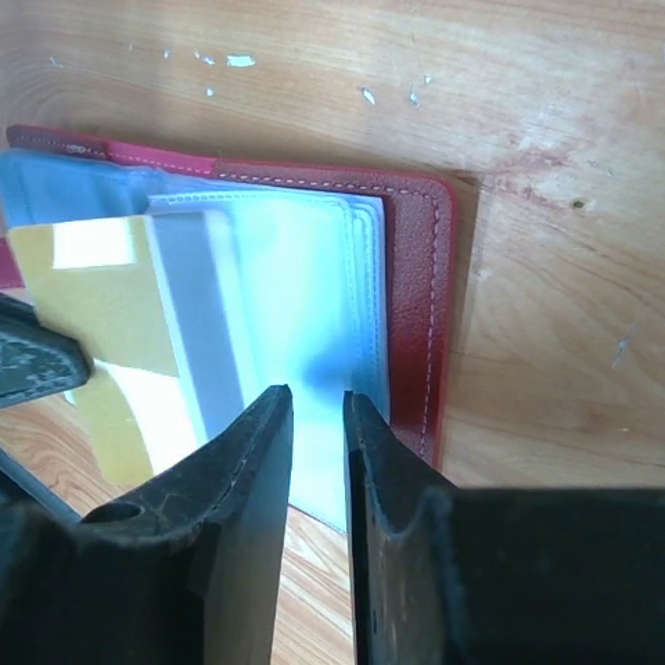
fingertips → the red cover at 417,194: 2 inches
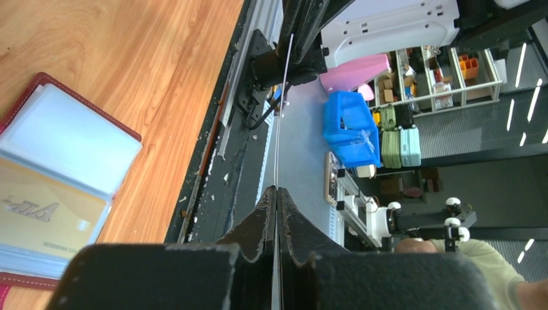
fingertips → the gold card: 8 inches
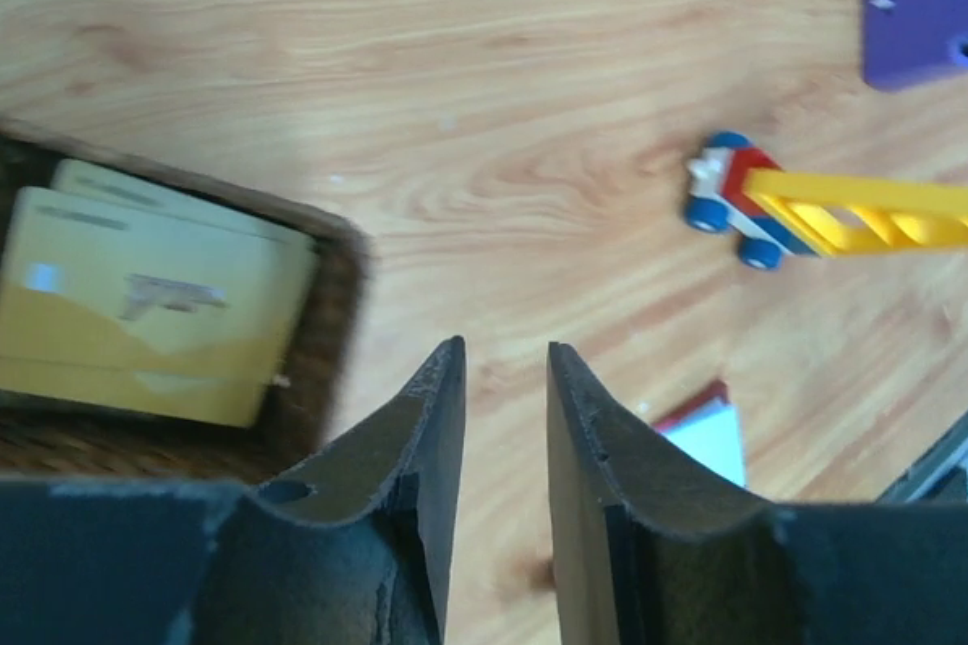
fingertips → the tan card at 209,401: 6 inches
